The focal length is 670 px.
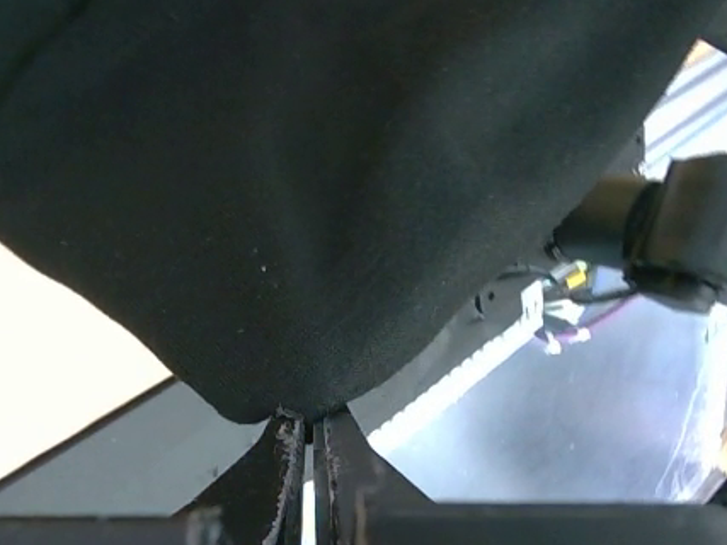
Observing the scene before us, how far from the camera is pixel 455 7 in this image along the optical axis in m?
0.18

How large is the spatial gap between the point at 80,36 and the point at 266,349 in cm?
15.9

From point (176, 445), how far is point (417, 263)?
22.2 cm

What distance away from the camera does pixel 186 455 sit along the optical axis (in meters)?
0.33

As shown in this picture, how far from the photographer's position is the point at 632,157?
0.53 m

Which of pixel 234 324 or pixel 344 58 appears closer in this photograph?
pixel 234 324

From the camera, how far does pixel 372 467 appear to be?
95 millimetres

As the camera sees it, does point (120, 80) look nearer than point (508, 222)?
No

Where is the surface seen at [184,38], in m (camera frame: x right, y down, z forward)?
(-0.061, -0.079, 0.228)

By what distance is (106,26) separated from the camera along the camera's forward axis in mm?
237

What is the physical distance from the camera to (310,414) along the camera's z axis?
0.12m

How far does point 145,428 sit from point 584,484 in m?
0.47

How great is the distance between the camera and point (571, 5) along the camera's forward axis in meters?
0.17

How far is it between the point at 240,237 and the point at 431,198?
0.154 feet

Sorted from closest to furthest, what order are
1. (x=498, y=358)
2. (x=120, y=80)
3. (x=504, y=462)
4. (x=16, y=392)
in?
(x=120, y=80) < (x=16, y=392) < (x=498, y=358) < (x=504, y=462)

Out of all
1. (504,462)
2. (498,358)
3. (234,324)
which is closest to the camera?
(234,324)

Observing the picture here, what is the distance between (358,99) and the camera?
17.9 cm

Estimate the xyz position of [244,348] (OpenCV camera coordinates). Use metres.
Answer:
(-0.026, 0.017, 0.144)

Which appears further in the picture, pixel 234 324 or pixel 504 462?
pixel 504 462

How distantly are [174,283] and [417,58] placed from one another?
0.08 m

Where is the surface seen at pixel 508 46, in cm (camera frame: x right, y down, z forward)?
(3.5, -5.4, 16.7)

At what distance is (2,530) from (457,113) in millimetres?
146

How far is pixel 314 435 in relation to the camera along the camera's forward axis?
0.11 meters
